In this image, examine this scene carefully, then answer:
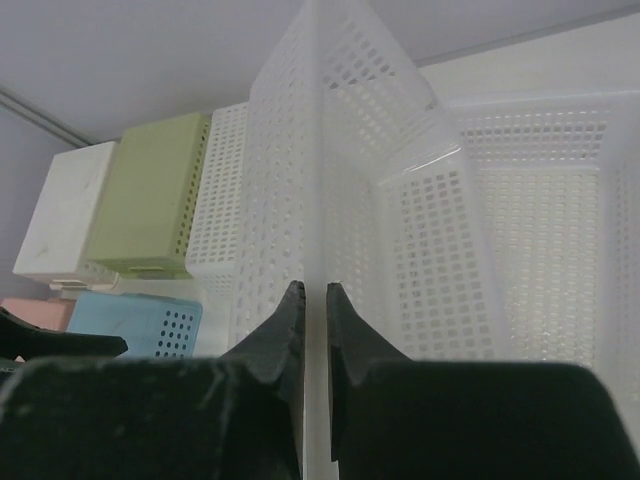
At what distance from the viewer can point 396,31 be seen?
1.925ft

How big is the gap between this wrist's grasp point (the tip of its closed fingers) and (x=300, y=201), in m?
0.044

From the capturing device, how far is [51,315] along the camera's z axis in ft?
2.180

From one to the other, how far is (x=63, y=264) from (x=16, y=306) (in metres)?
0.132

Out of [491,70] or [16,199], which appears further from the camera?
[16,199]

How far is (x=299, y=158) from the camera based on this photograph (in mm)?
184

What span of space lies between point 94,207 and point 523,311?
2.336 ft

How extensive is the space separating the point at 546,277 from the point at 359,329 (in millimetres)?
415

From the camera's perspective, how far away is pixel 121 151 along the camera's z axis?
28.63 inches

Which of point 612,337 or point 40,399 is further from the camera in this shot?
point 612,337

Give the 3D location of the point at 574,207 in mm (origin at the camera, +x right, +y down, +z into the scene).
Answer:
(291, -41, 443)

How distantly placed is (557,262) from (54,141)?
3.345 ft

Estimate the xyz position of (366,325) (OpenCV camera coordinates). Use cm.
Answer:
(1.1, 2.1, 9.8)

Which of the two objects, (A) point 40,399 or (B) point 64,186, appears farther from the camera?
(B) point 64,186

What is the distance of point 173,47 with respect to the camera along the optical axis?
650mm

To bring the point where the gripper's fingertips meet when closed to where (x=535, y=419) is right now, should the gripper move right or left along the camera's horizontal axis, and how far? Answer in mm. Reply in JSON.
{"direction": "right", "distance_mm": 19}

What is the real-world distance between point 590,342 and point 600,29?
0.387 metres

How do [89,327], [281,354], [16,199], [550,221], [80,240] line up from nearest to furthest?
1. [281,354]
2. [550,221]
3. [89,327]
4. [80,240]
5. [16,199]

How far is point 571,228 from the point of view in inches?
17.22

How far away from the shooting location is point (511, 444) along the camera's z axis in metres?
0.030

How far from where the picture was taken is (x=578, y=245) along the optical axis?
42.9 centimetres

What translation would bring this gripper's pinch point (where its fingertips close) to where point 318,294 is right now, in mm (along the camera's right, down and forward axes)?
(0, 2, -5)

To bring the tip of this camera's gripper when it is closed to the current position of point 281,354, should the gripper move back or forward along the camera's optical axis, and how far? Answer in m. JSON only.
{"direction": "back", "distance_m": 0.071}

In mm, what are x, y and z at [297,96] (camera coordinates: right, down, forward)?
(-12, -75, 200)

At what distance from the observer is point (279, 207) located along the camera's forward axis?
7.52 inches

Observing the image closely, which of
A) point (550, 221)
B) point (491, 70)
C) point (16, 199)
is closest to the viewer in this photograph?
point (550, 221)

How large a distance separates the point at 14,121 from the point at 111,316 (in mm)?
538
